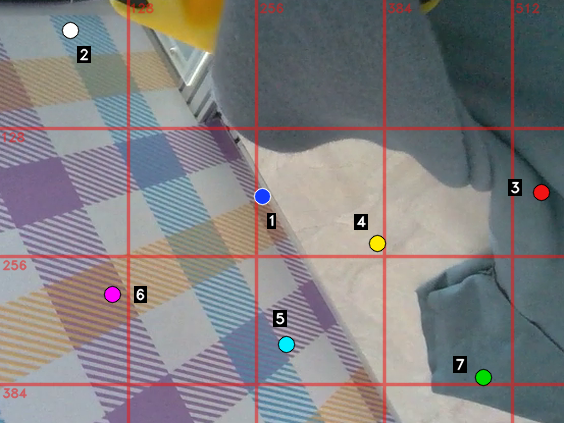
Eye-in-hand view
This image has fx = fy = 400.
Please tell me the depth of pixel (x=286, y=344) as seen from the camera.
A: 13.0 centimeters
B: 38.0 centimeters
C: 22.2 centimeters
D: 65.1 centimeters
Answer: D
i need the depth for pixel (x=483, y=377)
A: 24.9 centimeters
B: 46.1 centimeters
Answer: B
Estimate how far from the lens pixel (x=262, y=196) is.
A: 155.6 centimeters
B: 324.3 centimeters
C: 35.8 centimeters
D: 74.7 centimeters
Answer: D
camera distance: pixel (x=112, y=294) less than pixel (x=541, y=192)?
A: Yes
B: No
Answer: B
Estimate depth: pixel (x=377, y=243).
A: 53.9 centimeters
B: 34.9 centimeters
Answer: A
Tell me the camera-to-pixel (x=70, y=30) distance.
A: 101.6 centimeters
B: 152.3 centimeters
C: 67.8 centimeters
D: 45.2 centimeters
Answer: C
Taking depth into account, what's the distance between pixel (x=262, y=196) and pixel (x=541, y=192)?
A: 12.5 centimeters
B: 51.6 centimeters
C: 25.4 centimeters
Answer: B
